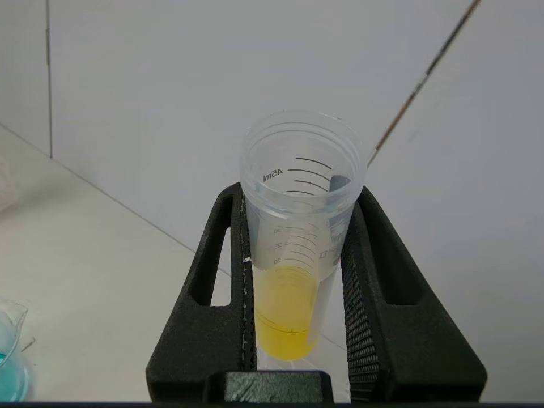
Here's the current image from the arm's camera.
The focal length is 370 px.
What's the z-distance of the spot at [487, 199] from the camera, in inches? Just the number. Answer: 12.9
Would you say the spot at [489, 115] lies more than 20 inches from where the camera is? Reply YES or NO. Answer: NO.
depth of the spot at [96, 74]
I need it in inches. Just the number. Answer: 17.1
For the spot at [16, 145] and the spot at [343, 93], which is farther from the camera? Answer: spot at [16, 145]
